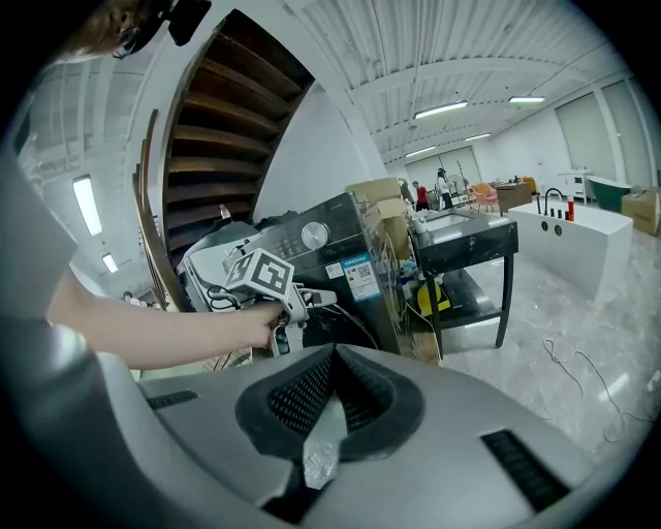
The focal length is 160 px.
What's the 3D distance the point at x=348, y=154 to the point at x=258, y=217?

155.9 cm or so.

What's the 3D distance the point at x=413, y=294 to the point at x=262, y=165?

240.8 cm or so.

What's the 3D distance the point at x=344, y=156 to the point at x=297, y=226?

173.1 cm or so.

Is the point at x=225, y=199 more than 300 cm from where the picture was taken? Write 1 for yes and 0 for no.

0

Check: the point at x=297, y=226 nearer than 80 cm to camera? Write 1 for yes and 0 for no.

1

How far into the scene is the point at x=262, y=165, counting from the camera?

It's about 185.7 cm away.

